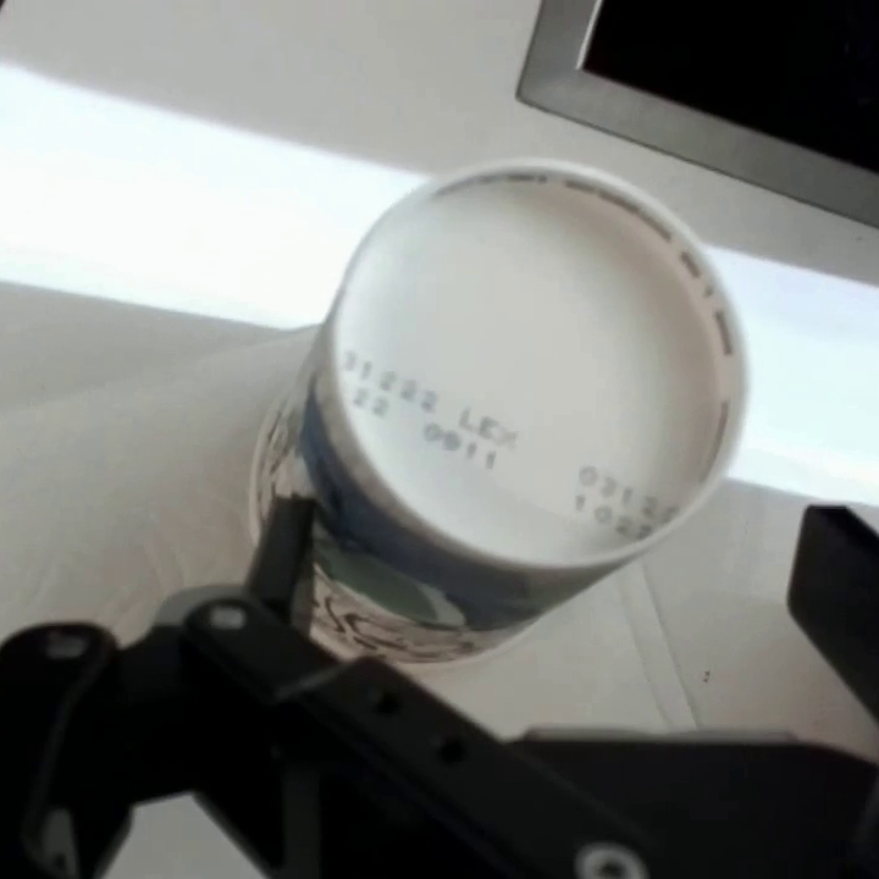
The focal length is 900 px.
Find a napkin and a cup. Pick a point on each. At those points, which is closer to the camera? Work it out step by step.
Napkin: at (60, 510), depth ≈ 23.3 cm
Cup: at (504, 425), depth ≈ 12.3 cm
Depths: 12.3 < 23.3
Closer to the camera: cup
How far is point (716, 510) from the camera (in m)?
0.26
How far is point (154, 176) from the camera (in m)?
0.26
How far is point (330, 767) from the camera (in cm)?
8.9
